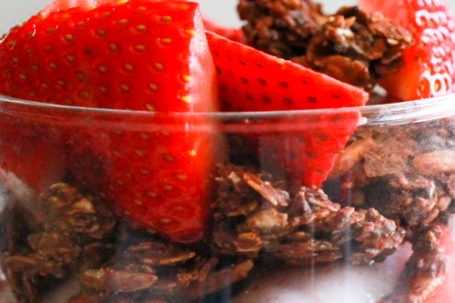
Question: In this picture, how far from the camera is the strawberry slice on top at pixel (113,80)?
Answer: 281 mm

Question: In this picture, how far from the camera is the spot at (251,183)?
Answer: 273 mm

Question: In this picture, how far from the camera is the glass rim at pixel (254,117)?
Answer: 273 mm

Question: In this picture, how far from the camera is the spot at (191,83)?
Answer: 279 mm

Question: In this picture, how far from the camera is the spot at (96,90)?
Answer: 282 mm

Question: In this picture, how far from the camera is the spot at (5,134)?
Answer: 289 mm

